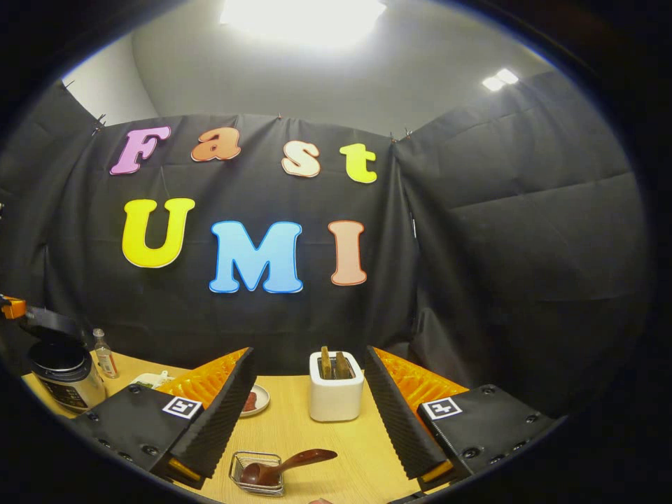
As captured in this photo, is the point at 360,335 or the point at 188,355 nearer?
the point at 188,355

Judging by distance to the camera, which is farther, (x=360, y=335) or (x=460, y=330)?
(x=360, y=335)

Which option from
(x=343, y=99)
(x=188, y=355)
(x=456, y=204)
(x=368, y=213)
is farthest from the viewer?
(x=343, y=99)

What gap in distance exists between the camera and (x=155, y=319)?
25.38 inches

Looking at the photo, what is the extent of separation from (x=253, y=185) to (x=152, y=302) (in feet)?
2.341

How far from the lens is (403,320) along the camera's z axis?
1010 millimetres

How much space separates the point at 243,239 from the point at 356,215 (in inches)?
20.93

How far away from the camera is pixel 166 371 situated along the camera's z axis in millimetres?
522

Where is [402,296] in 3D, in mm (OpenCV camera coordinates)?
(318, 236, 1026)

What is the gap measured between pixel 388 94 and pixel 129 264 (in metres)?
2.266

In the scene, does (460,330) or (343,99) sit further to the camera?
(343,99)

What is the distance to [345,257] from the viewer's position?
0.985 m

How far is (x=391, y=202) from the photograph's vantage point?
113.6 centimetres

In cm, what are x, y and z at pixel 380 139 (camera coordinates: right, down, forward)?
(30.2, -81.2, 126.7)

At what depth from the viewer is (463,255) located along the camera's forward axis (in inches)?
32.54

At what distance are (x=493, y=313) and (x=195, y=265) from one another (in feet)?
3.766

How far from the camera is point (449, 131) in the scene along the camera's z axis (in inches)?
35.74

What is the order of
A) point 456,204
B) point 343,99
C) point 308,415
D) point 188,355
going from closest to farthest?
point 308,415 < point 188,355 < point 456,204 < point 343,99

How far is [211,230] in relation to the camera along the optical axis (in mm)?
804

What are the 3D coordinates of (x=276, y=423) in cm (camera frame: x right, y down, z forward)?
(-13.2, 47.8, 38.6)

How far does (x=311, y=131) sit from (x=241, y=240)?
31.52 inches

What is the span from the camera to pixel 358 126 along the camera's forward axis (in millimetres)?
1548

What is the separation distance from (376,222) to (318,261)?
0.377 meters
